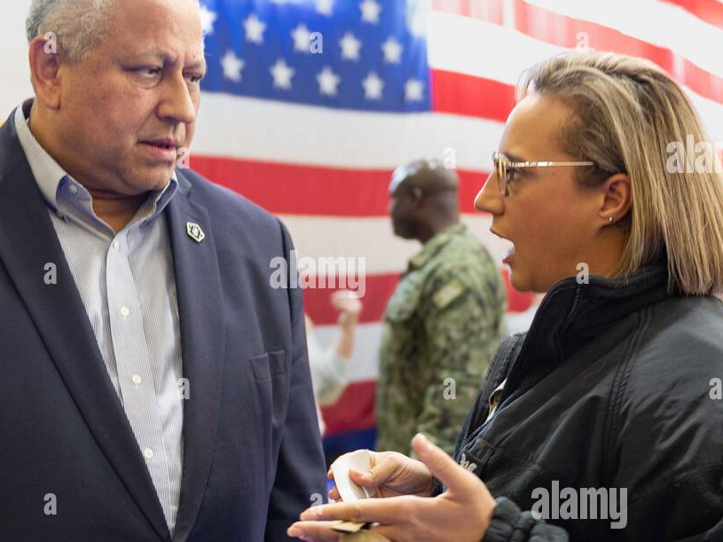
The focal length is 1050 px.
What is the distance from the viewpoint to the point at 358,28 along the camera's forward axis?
17.1 ft

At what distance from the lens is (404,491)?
149 cm

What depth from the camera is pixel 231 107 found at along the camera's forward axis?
4.59 meters

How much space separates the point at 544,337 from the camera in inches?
56.1

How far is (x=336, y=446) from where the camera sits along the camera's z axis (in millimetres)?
5085

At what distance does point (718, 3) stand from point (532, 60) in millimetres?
2447

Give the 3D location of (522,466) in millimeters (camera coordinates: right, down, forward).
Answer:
(207, 252, 1357)

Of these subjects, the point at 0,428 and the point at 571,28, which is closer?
the point at 0,428

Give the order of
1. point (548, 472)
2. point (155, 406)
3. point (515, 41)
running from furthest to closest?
point (515, 41) > point (155, 406) > point (548, 472)

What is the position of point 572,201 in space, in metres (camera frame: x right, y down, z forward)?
(0.30, -0.10, 1.49)

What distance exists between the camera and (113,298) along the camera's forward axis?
5.22 ft

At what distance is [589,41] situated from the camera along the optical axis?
6715 millimetres

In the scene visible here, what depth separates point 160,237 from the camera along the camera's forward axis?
1.72m

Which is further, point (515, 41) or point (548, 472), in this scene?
point (515, 41)

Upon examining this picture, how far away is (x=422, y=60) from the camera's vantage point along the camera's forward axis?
18.5ft

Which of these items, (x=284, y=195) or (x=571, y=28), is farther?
(x=571, y=28)

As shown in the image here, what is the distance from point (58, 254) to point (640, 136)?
0.86 m

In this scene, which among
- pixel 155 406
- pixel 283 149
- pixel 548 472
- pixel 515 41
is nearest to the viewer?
pixel 548 472

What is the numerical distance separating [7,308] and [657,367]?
0.90 m

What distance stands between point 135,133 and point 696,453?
94 cm

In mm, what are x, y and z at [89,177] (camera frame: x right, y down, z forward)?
(-433, -148, 1659)

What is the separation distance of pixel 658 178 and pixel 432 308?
7.80ft

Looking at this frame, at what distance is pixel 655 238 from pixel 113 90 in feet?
2.72
